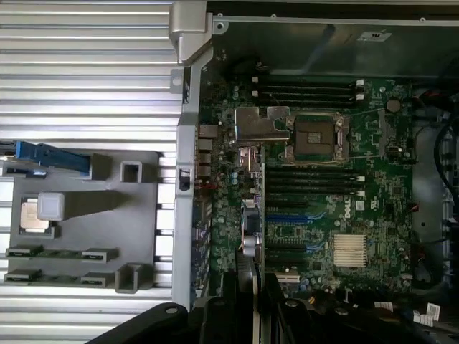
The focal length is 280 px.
### Is the width of the silver finned heatsink under 3 in?
yes

### Which vertical direction in the frame gets the motherboard seen at (x=306, y=160) over to the silver finned heatsink?
down

### Considering only horizontal position, should the silver finned heatsink be moved right or left to be centred in the frame?
left

